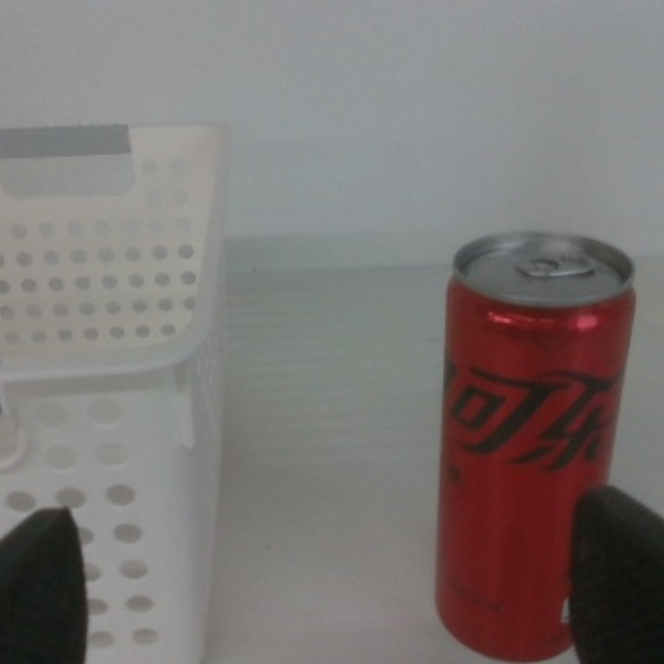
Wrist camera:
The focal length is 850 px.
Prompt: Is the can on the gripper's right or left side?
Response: The lateral correction needed for the can is to the right.

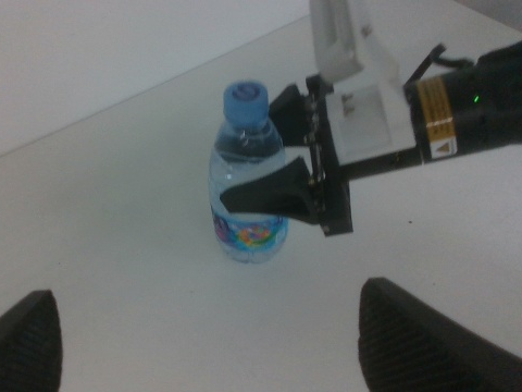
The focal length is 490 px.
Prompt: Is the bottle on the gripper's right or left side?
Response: The lateral correction needed for the bottle is to the right.

